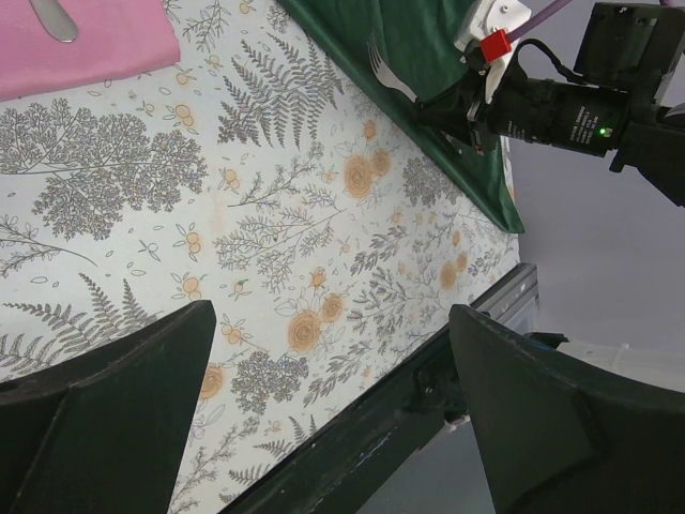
Input: Which is closer to where the photo was taken from, pixel (91, 178) or pixel (85, 441)?
Output: pixel (85, 441)
Input: Distance of pixel (378, 390) from the lens?
Output: 497 millimeters
Input: Out of pixel (610, 424) and pixel (484, 272), which is closer in?
Output: pixel (610, 424)
Input: Pixel (258, 296) or pixel (598, 303): which one is farther away from the camera?
Output: pixel (598, 303)
